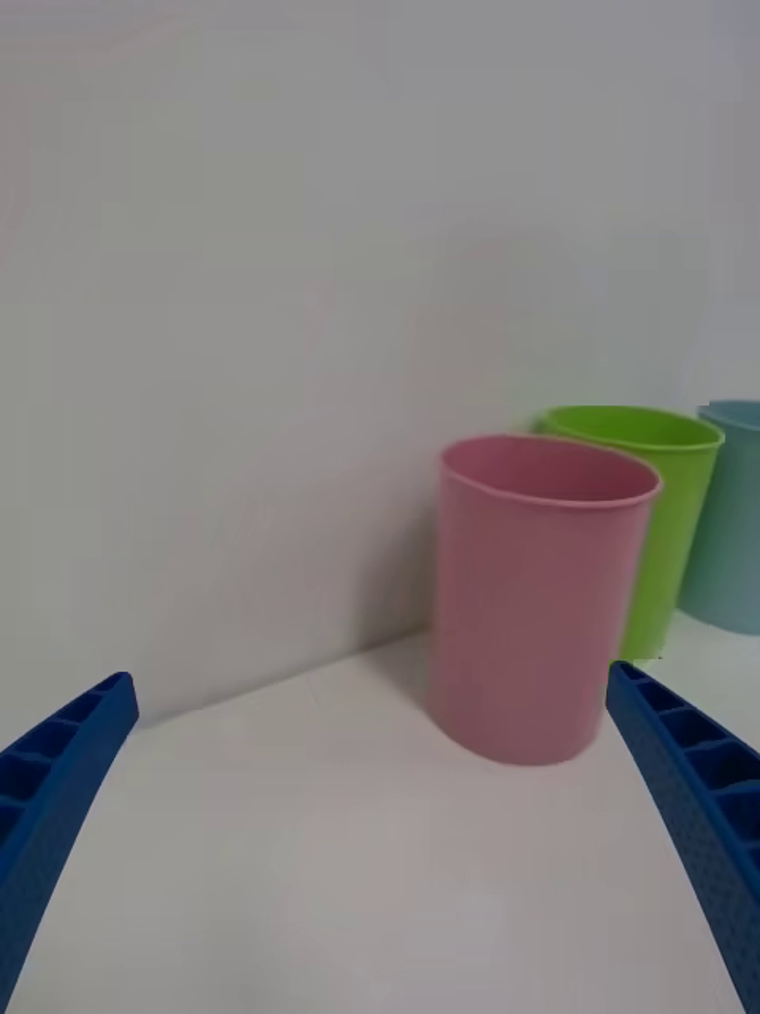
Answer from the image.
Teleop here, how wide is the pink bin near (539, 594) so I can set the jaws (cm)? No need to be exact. Best guess: 14 centimetres.
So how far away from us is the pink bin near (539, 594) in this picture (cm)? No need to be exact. About 42 centimetres.
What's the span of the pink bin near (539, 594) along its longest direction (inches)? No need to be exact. 10 inches end to end.
